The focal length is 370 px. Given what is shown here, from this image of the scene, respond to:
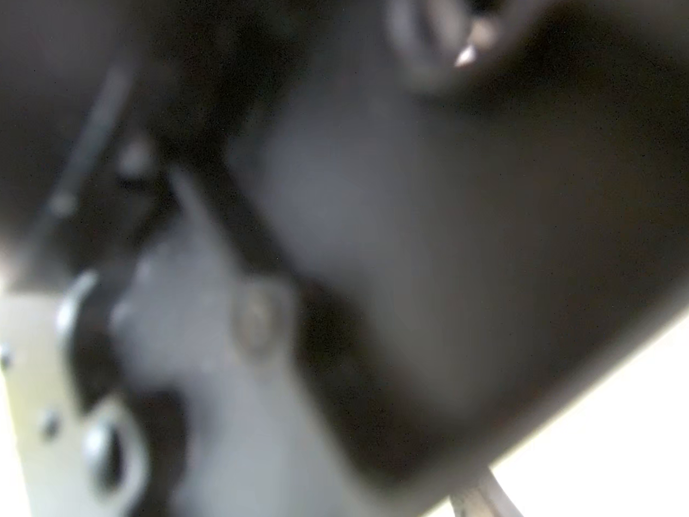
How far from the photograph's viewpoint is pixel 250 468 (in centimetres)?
4.5

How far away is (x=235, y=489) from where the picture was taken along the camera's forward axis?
0.047 metres

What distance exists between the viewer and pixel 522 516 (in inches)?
4.69

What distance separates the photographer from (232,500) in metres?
0.047

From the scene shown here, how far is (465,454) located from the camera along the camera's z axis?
0.124 feet

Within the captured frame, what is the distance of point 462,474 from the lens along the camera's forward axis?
3.8 centimetres
